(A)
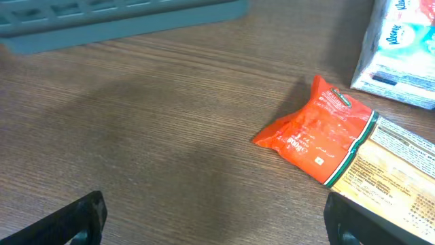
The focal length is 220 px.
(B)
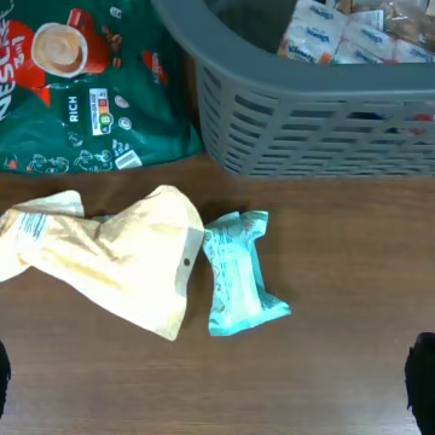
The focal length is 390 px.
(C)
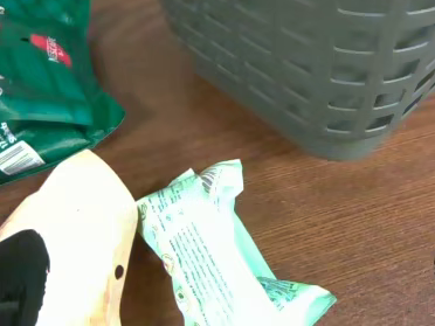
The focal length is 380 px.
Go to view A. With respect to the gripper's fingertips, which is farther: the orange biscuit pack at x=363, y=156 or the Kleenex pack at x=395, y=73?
The Kleenex pack.
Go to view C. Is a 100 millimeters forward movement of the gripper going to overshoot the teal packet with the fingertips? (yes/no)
Yes.
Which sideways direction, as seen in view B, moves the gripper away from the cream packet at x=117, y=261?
Right.
